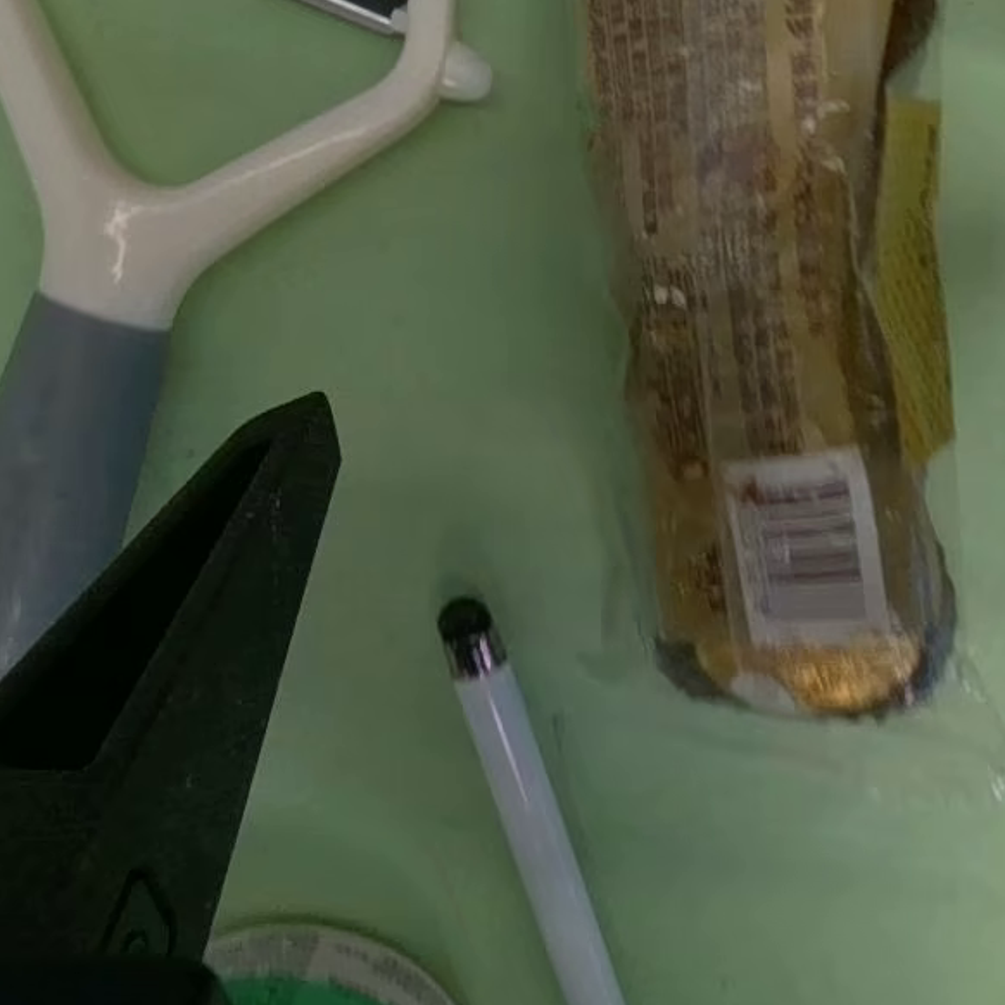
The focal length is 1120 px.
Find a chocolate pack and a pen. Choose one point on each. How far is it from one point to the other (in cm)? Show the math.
Chocolate pack: pixel (762, 278), depth ≈ 12.9 cm
Pen: pixel (536, 848), depth ≈ 18.0 cm
Difference in the image plane ≈ 8.8 cm
Depth difference = 18.0 − 12.9 = 5.1 cm
Straight-line distance = √(difference in the image plane² + depth difference²) = √(8.8² + 5.1²) = 10.2 cm
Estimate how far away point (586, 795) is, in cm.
18.1
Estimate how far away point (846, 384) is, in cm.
13.1
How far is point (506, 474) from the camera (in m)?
0.17
